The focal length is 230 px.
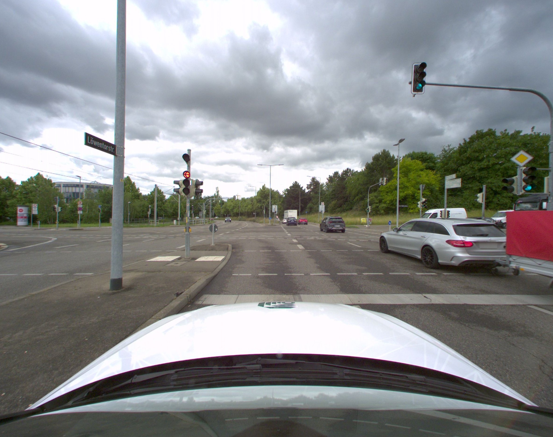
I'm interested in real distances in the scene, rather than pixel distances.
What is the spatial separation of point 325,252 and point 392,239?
260cm

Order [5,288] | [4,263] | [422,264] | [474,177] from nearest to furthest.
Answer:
[5,288] < [422,264] < [4,263] < [474,177]

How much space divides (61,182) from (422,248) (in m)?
93.6

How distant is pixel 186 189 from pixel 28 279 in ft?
14.9

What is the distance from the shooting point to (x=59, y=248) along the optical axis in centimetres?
1166

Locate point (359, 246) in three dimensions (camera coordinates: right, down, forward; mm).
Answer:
(4106, 1394, 11405)

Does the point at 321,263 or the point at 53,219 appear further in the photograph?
the point at 53,219

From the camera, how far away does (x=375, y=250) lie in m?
10.2

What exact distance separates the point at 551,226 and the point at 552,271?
788 millimetres

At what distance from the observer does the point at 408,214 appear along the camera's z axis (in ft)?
147

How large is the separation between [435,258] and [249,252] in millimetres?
6540

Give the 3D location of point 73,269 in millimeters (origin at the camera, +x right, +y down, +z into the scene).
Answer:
(-6102, 1501, 6741)

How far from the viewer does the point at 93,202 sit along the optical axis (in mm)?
46300

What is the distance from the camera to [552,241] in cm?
396

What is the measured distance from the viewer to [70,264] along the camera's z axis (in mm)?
7549

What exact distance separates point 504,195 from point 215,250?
5346 cm

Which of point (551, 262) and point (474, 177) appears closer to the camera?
point (551, 262)

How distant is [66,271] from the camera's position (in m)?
6.37

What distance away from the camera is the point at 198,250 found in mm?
10173

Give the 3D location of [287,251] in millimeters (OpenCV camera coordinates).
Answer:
(479, 1428, 10080)

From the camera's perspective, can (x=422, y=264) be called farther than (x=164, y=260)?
No

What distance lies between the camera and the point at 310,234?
65.3 feet

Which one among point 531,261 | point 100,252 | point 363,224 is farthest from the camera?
point 363,224
